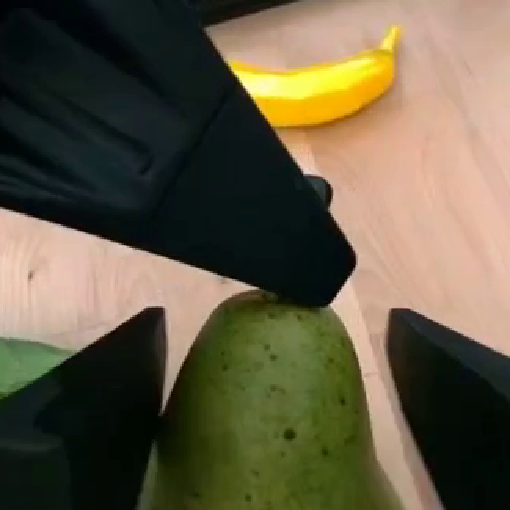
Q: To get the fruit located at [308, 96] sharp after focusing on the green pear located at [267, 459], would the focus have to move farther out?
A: Yes.
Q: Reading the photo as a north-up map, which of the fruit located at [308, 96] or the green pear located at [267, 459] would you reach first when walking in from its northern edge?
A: The fruit.
